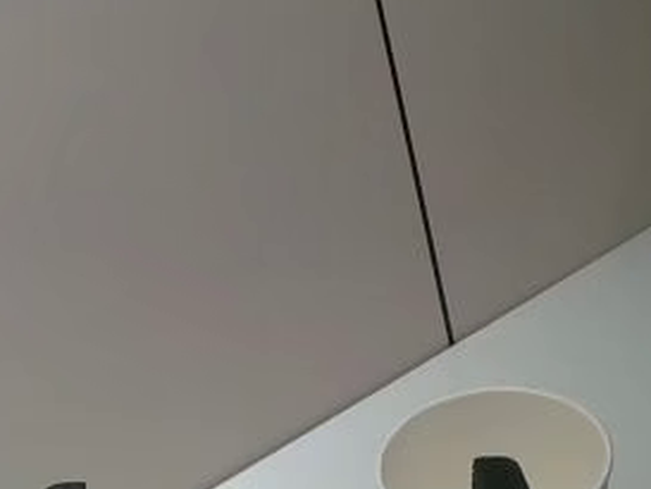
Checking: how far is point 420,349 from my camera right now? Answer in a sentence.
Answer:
Point 420,349 sits about 25.5 inches away.
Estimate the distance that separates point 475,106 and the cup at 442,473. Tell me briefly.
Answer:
11.5 inches
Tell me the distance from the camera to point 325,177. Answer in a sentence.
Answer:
It's roughly 22.6 inches from the lens.
